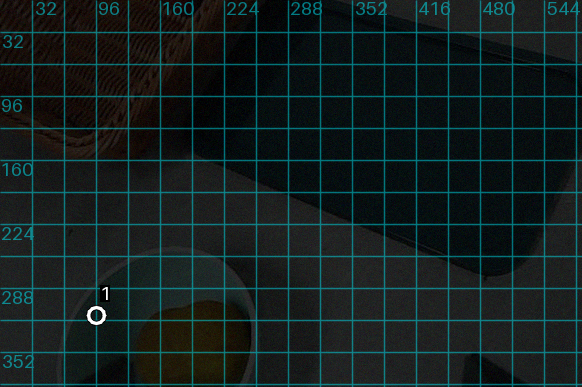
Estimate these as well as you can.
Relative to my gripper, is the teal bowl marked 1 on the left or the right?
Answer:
left
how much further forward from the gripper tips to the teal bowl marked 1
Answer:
20.7cm
